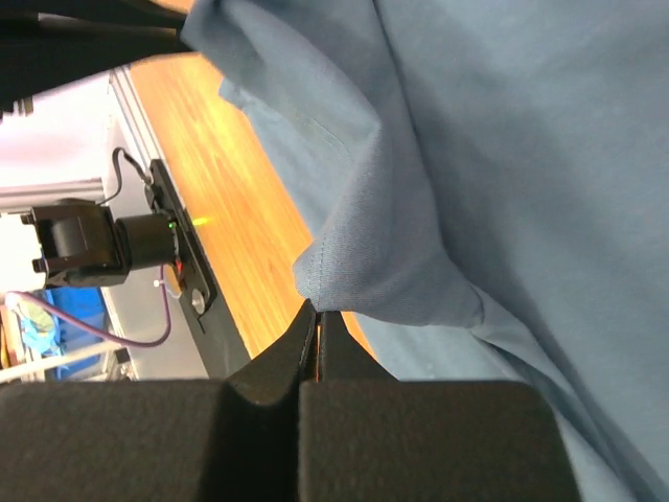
From where this photo was taken, how far away is the spot at (190, 222) (cm)? 47.1 centimetres
Depth reading at the spot at (352, 344) (cm)? 10.0 centimetres
Let me know how far beyond the spot at (167, 35) the spot at (43, 326) sits along the viewing direction. Give it in cm. 153.5 centimetres
Determine the distance from the spot at (43, 326) to the spot at (352, 344). Give it in cm. 204.3 centimetres
In this picture, how far from the camera is the spot at (654, 82) (cm)? 14.0 centimetres
Straight-line distance, the spot at (654, 82) to the spot at (226, 269) (cm)? 36.7 centimetres
Tell me the distance between the camera and the spot at (226, 269). Give it in cm. 42.3 centimetres
